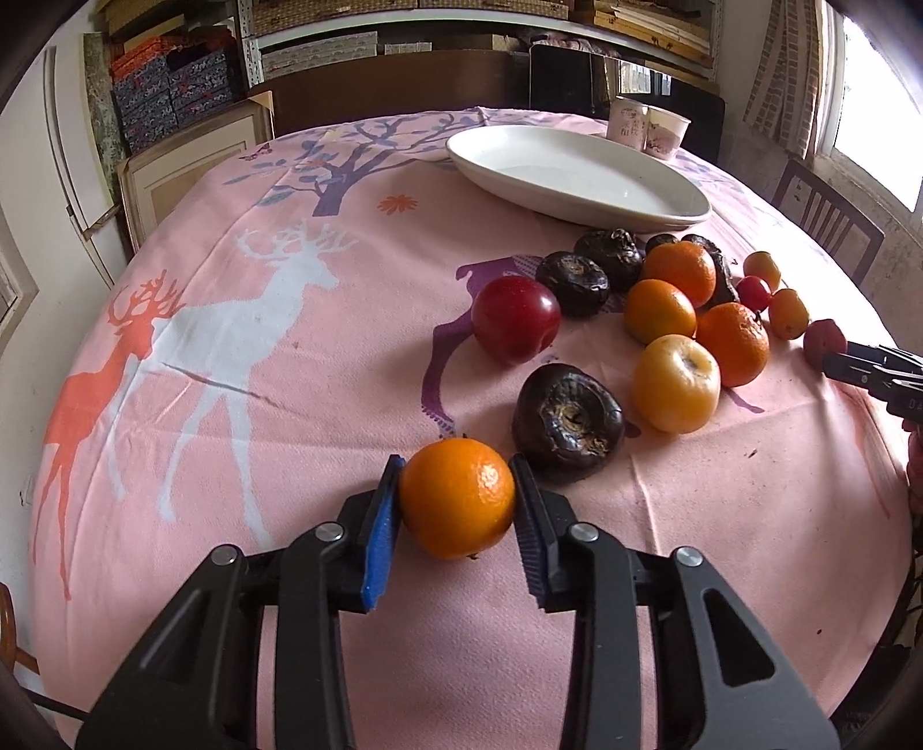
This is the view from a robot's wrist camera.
A grasp on the small orange mandarin near <456, 488> requires a jaw opening of about 1.3 in.
The dark chestnut near <569, 423> is at a depth of 4.8 in.
